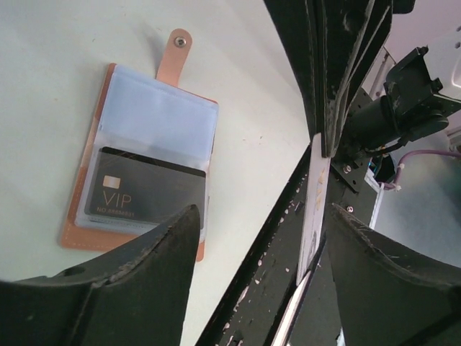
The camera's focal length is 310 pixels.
Can you confirm the card holder at pixel (147, 119) lies to the right of the end effector?
Answer:
No.
how far till the fingertips are even with the black VIP credit card at pixel (147, 189)
(Unit: mm) Just the number.
Answer:
62
how far is the pale credit card at pixel (315, 194) in front of gripper along the direction its pointing
(Unit: mm) Just the number.
Answer:
21
